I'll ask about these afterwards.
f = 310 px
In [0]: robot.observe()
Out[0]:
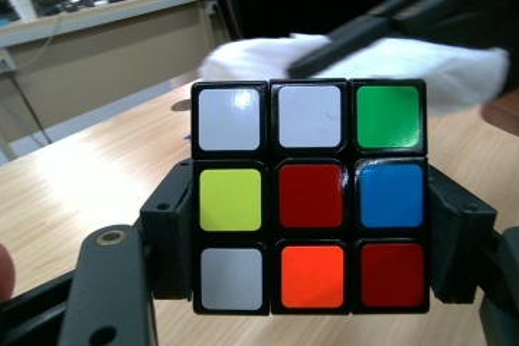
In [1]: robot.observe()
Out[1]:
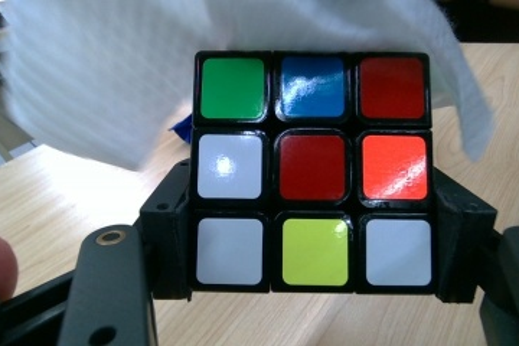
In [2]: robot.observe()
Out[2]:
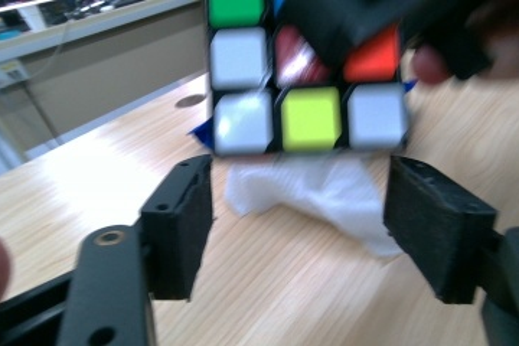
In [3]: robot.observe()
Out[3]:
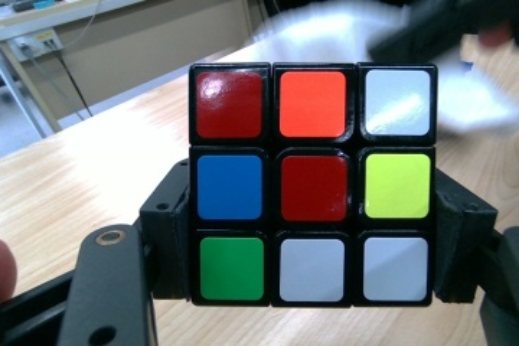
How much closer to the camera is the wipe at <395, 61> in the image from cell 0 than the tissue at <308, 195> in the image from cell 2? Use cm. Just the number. 10.5
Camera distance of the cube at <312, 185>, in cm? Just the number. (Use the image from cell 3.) 8.0
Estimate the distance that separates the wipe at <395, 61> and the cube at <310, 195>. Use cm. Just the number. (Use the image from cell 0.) 6.6
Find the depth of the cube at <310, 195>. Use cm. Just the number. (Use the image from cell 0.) 8.2
